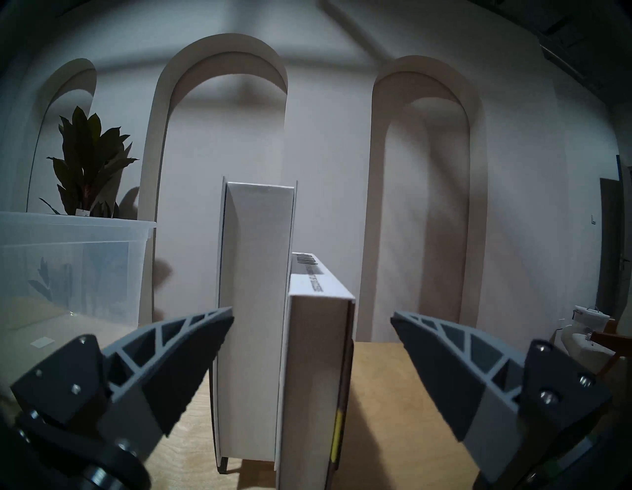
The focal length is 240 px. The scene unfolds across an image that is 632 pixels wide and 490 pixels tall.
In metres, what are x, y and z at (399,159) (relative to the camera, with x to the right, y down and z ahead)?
(0.570, -0.557, 1.541)

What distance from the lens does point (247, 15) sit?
125.2cm

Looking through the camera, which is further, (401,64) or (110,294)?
(401,64)

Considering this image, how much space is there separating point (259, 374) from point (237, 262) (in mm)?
79

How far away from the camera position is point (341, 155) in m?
1.32

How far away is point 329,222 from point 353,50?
1.06 meters

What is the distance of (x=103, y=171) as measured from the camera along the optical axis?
3.583 ft

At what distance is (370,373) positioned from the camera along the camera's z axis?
0.39 meters

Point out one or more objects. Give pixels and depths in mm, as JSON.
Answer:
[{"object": "smaller book", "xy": [314, 377], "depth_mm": 116}, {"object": "tall book", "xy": [256, 307], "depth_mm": 159}]

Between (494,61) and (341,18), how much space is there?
44.99 inches

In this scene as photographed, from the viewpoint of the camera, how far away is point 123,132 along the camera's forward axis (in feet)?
4.01

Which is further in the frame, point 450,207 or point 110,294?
point 450,207

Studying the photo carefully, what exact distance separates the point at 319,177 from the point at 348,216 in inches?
10.54

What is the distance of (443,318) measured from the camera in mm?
1598

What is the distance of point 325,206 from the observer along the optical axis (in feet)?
4.36

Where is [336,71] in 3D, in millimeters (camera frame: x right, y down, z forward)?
(141, -1007, 1304)

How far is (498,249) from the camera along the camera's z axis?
1.40 meters

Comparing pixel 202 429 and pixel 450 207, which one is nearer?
pixel 202 429
